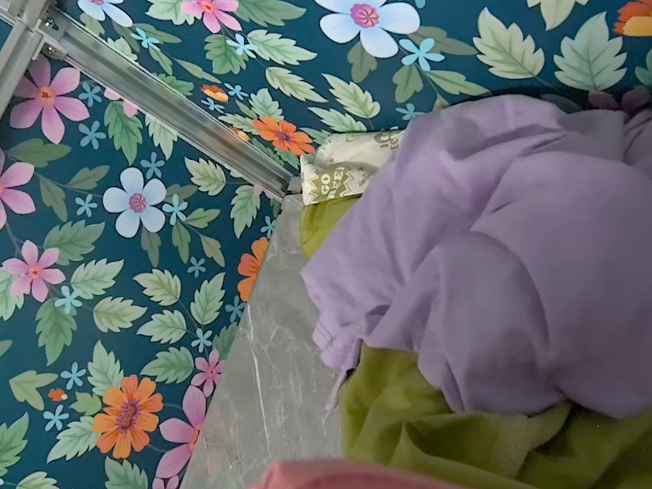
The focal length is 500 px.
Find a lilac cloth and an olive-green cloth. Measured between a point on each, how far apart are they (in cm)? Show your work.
Lilac cloth: pixel (590, 256), depth ≈ 25.1 cm
Olive-green cloth: pixel (645, 479), depth ≈ 26.3 cm
Gap in the image plane ≈ 11.7 cm
Depth gap = 26.3 − 25.1 = 1.2 cm
Straight-line distance = √(gap in the image plane² + depth gap²) = √(11.7² + 1.2²) = 11.8 cm
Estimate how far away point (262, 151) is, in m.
0.745
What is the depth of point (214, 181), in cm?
76.1
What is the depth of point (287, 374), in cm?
57.3
